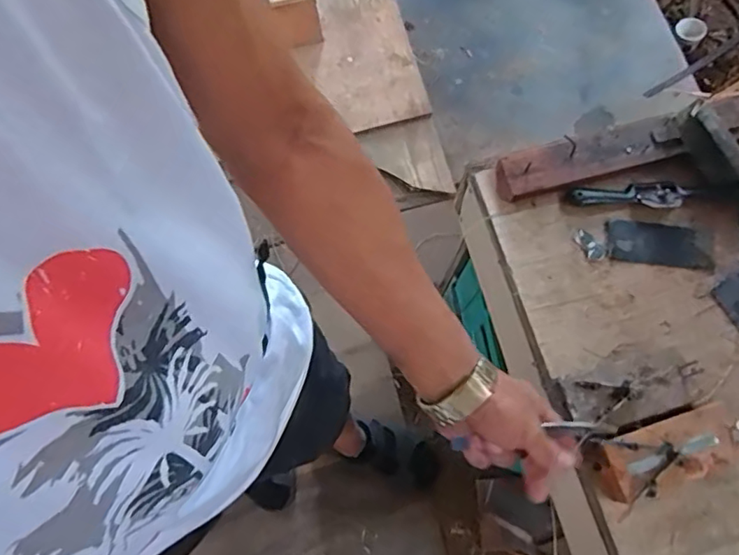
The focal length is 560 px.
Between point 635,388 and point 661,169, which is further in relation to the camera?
point 661,169

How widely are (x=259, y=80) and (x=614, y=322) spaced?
443mm

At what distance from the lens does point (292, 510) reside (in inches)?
50.35

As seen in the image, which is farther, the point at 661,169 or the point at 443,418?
the point at 661,169

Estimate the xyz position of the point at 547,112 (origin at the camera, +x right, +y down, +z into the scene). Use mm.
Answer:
(503, -463, 1534)

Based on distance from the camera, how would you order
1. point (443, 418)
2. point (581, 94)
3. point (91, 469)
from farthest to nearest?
point (581, 94), point (443, 418), point (91, 469)

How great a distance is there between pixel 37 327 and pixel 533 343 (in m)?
0.464

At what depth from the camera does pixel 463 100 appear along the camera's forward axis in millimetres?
1498

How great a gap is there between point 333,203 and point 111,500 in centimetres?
21.0

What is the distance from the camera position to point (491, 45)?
5.108 ft

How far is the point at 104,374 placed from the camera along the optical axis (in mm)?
235

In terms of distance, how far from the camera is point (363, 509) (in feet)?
4.134

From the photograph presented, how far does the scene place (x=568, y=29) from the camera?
1.605 meters

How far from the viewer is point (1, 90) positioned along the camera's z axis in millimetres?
156

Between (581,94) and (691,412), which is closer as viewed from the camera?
(691,412)

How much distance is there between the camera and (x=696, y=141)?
0.601 meters

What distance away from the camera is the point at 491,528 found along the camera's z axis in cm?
113.9

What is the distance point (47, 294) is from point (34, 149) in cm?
5.7

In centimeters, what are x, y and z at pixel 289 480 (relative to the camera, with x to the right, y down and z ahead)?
(-16.8, 43.7, 123.0)

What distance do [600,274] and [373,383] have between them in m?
0.825

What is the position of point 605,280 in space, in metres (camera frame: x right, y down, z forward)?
(0.251, 0.003, 0.579)

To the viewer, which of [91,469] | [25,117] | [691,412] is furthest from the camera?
[691,412]
